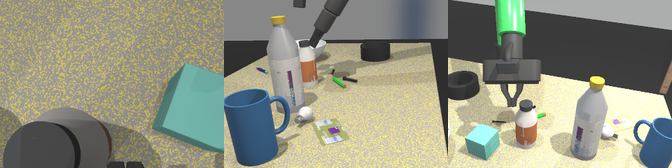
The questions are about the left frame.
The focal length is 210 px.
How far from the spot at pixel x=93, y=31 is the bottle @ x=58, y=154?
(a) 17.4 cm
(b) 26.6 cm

a

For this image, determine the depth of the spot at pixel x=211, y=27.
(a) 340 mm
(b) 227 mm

b

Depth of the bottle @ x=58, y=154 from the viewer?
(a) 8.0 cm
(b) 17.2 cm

a

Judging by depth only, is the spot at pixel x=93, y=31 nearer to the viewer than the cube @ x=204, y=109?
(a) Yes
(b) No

b

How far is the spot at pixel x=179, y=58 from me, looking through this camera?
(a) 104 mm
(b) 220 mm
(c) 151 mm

b

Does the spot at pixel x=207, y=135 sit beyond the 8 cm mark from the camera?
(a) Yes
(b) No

a

